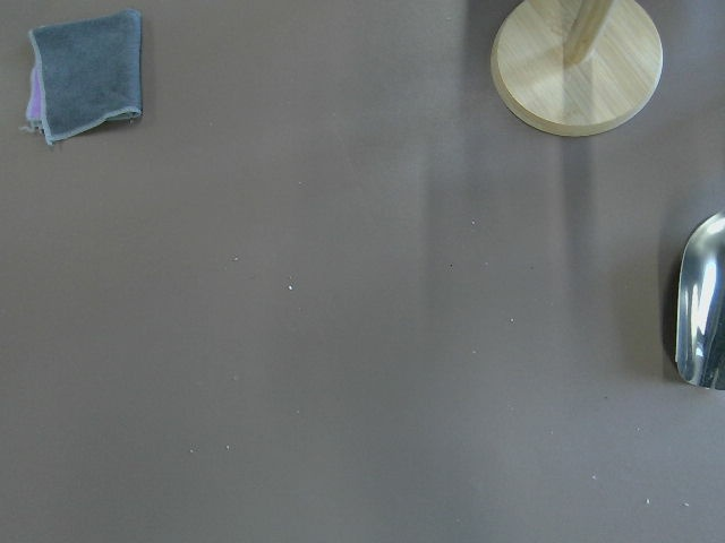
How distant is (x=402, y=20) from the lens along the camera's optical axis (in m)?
0.523

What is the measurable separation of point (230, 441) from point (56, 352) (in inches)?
7.86

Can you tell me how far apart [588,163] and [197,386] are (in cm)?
41.0

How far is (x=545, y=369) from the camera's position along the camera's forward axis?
0.443 m

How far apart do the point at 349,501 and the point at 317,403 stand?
8.6 centimetres

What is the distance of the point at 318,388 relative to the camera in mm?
468

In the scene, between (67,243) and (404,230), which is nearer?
(404,230)

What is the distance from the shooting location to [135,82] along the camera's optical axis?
1.787 ft

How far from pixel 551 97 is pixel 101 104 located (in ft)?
1.469

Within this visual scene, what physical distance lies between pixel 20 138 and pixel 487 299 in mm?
517

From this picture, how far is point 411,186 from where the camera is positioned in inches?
19.29

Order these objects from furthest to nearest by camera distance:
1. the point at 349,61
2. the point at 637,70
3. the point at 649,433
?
the point at 349,61 > the point at 637,70 > the point at 649,433

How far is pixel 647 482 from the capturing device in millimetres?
417

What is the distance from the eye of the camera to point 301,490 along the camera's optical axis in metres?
0.454

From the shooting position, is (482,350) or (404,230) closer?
(482,350)

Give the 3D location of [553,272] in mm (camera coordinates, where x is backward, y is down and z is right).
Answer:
(-457, 2, 165)

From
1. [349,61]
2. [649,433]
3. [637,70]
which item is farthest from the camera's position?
[349,61]

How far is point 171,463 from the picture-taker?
0.475 meters

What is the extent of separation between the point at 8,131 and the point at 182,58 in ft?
0.686

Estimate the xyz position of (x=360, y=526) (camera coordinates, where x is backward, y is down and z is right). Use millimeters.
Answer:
(-442, 217, -3)

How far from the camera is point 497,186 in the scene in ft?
1.569

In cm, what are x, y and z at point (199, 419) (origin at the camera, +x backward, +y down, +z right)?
(-47.8, 13.7, -15.0)

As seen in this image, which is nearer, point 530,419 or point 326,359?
point 530,419
